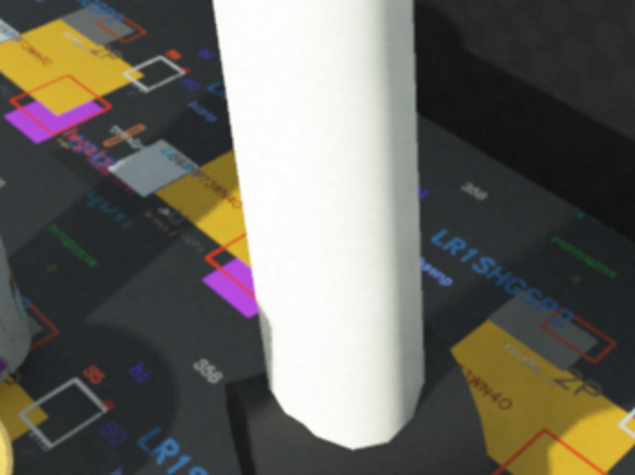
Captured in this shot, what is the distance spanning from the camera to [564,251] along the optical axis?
0.665 m

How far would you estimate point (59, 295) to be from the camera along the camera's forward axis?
0.637 metres

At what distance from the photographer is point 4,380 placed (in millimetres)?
586

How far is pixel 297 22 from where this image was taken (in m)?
0.307

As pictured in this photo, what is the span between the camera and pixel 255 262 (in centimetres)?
37.5

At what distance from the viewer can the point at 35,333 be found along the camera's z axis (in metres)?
0.613

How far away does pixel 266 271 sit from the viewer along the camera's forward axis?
0.366 metres
